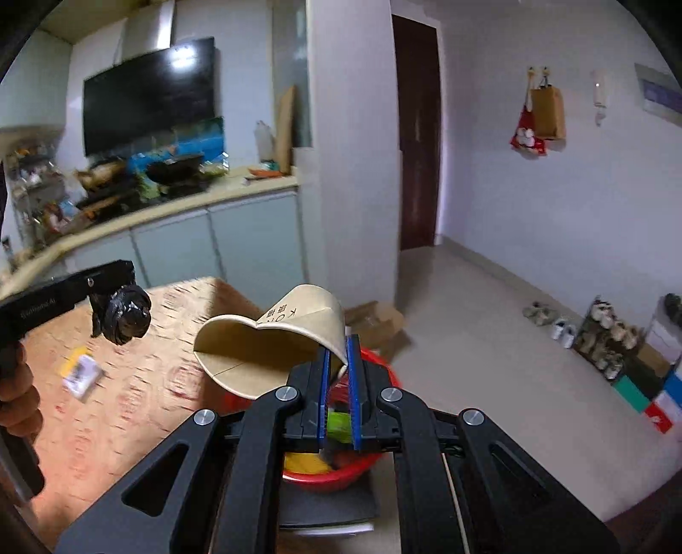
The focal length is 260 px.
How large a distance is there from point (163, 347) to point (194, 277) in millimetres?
792

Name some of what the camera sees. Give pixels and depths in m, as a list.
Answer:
- red basket (343, 474): 0.191 m
- squashed tan paper cup (273, 341): 0.159 m
- dark doorway (418, 137): 1.774 m

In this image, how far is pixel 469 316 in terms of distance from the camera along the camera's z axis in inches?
54.31

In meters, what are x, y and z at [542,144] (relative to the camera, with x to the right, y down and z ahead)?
(1.227, -0.818, 1.062)

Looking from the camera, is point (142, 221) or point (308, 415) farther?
point (142, 221)

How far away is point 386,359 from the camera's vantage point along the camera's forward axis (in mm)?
1106

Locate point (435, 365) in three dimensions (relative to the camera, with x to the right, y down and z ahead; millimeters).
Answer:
(448, 391, 1112)

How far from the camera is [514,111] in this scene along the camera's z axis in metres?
1.158

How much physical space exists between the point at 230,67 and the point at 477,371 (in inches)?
81.47

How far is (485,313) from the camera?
1.394m

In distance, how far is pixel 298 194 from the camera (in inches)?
41.24

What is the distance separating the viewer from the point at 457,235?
81.95 inches

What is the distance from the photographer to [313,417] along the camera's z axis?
0.240 feet

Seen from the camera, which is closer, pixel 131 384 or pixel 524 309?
pixel 131 384

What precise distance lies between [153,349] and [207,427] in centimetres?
37.2

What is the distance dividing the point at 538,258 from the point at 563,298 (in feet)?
1.062

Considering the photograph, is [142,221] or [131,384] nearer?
[131,384]

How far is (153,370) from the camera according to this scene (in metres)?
0.289
